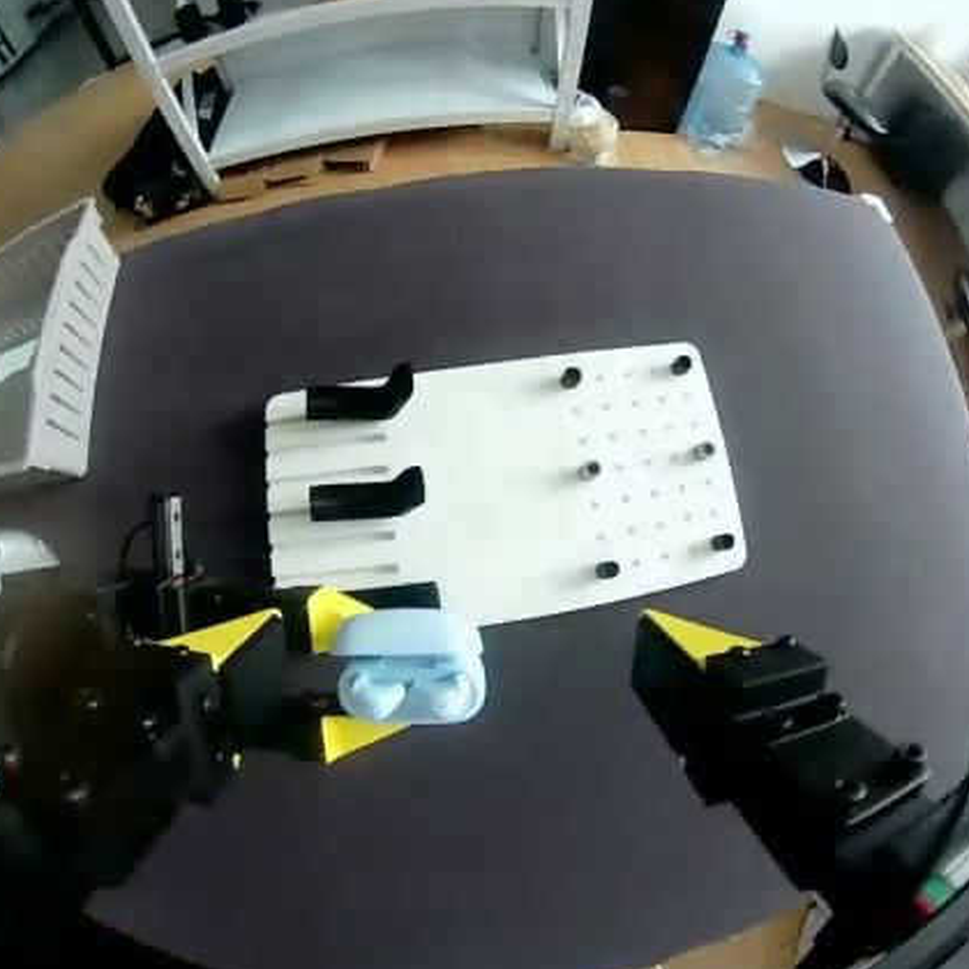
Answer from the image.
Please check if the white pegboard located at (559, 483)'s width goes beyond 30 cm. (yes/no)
no
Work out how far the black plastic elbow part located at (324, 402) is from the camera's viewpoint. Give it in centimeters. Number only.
27.9
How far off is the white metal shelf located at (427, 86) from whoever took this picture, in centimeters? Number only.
121.8
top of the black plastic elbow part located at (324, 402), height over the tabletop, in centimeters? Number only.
4.3
